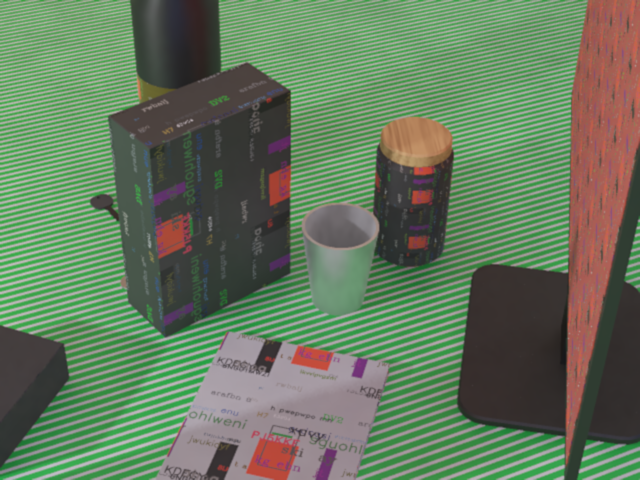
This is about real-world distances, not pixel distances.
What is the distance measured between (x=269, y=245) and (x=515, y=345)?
0.257 m

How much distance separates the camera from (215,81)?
1072mm

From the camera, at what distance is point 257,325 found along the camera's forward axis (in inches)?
44.77

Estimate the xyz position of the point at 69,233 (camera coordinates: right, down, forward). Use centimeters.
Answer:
(-26.6, -0.7, 124.4)

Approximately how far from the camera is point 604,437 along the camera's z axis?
102.1 cm

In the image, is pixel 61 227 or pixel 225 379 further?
pixel 61 227

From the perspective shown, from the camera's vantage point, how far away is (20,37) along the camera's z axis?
5.166 feet

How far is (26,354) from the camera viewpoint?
3.396 ft

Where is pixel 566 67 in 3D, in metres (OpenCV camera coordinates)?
(0.324, -0.226, 1.540)

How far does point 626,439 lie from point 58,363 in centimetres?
50.4

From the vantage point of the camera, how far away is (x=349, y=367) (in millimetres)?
1080

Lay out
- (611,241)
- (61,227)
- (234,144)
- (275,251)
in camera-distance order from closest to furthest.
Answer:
1. (611,241)
2. (234,144)
3. (275,251)
4. (61,227)

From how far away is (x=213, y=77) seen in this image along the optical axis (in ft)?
3.534

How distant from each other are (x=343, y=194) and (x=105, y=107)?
0.338 m

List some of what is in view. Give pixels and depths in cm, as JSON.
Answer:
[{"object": "box", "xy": [203, 195], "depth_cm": 105.6}, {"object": "monitor", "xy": [601, 239], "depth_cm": 78.6}]

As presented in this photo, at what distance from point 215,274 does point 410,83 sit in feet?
1.621

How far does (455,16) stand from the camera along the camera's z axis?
1.645 m

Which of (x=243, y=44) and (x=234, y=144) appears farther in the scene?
(x=243, y=44)
